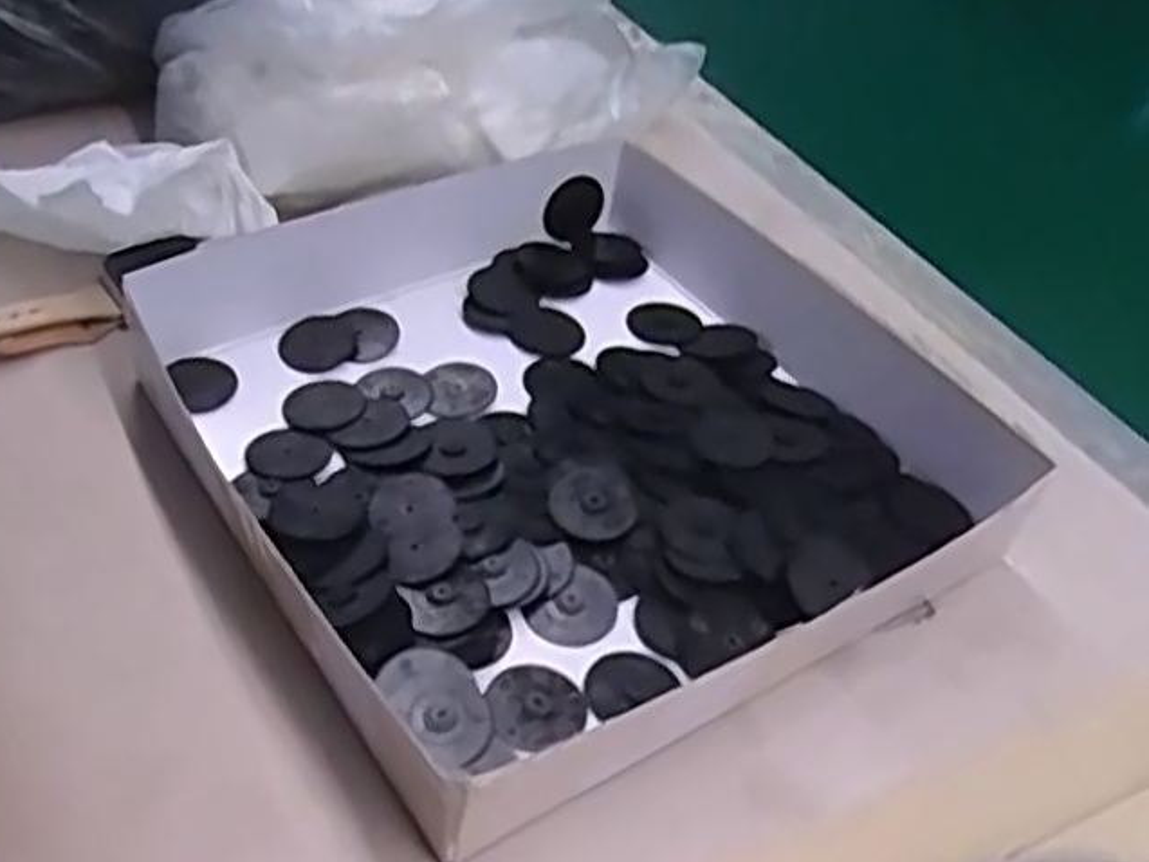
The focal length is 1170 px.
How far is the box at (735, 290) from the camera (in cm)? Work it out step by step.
Edges: (305, 645), (911, 311)
Real size ≈ 21.8 cm
Size in pixels = √((911 - 305)² + (645 - 311)²) = 692 px
Depth = focal length × real size / size in pixels = 1170 × 21.8 / 692 = 36.9 cm
